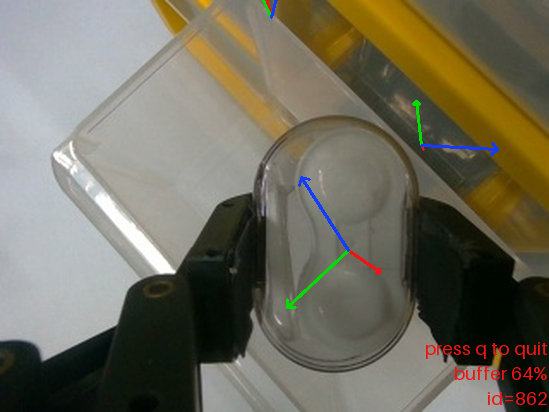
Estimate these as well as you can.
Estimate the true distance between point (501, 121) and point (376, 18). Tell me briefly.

Roughly 4.1 cm.

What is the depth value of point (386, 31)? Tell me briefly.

Depth: 9.6 cm.

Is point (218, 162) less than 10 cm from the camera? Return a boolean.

false

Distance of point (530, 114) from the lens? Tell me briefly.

It's about 8.6 cm away.

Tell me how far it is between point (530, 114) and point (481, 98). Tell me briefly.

Somewhere around 1.2 cm.

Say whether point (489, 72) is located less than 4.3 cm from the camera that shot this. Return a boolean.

false

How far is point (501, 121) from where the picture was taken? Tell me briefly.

Depth: 8.9 cm.

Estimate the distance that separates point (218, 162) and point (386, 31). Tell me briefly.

They're about 22.3 cm apart.

